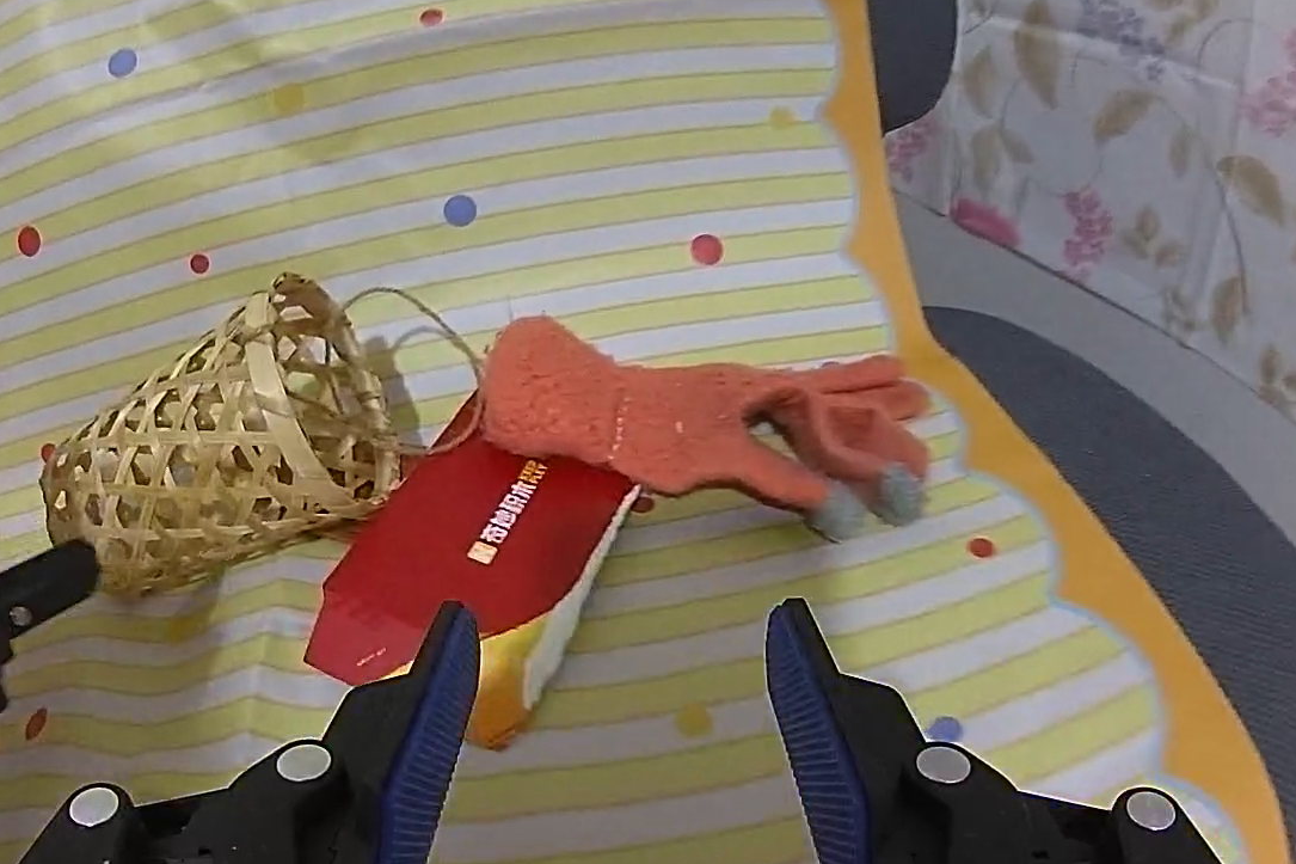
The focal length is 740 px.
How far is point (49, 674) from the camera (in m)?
0.217
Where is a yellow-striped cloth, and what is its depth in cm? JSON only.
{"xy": [501, 30], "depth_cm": 29.5}
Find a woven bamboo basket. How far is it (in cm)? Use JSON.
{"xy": [262, 440], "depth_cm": 21.5}
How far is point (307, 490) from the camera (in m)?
0.224
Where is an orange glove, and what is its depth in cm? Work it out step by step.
Position in the image: (673, 429)
Edges: (482, 404), (927, 455)
Span in pixels = √((927 − 482)² + (455 − 404)²) = 448 px
Physical span ≈ 16.3 cm
Depth = focal length × physical span ÷ span in pixels = 740 × 16.3 ÷ 448 = 26.9 cm
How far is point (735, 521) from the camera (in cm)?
26.3
